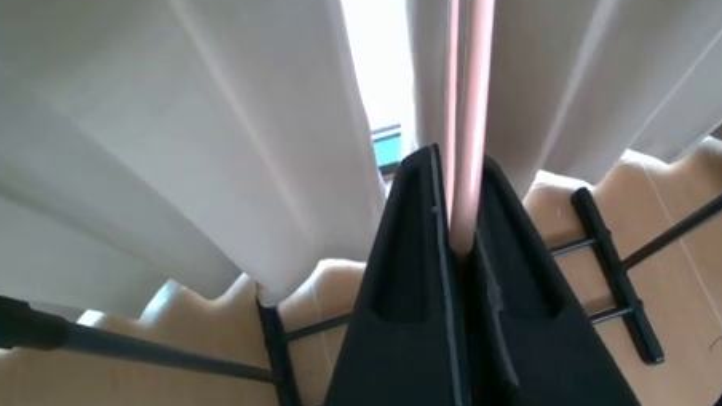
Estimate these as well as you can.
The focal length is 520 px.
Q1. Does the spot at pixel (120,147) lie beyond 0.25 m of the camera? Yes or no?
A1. Yes.

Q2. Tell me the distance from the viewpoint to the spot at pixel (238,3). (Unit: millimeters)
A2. 458

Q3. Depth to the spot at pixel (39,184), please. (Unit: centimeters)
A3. 60.1

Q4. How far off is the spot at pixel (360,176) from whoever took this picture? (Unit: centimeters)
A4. 78.8

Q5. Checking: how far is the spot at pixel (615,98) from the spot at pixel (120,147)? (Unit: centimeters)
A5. 74.5

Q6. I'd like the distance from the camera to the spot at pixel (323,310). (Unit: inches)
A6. 46.5

